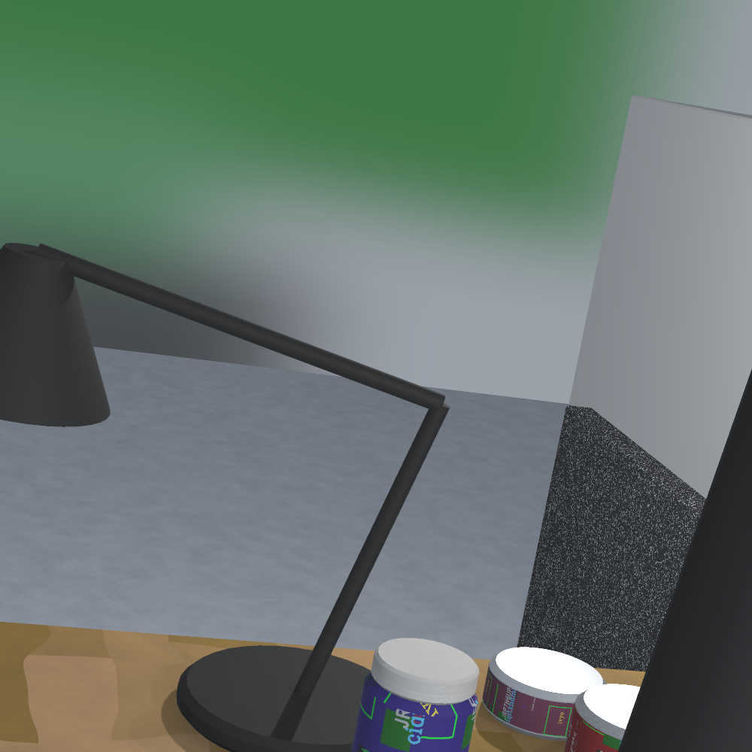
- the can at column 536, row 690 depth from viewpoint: 1056 mm
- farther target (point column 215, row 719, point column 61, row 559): point column 61, row 559
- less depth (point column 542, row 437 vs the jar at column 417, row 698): the jar at column 417, row 698
